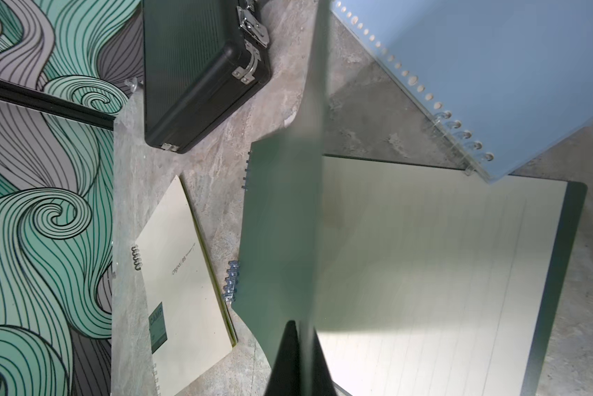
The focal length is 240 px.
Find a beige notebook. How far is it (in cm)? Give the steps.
Location: (189, 319)
Endpoints: (164, 194), (198, 376)
Apparent size = √((198 − 164)² + (376 − 194)²) = 185 px
Actual size ≈ 26.5 cm
Distance from the camera = focal length × actual size ÷ apparent size = 240 × 26.5 ÷ 185 = 34.4 cm
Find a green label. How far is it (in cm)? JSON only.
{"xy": [156, 319], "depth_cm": 38.2}
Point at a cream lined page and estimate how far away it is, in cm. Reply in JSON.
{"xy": [438, 243], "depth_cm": 16.8}
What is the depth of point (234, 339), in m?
0.28
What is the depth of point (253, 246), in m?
0.27
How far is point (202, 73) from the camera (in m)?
0.26
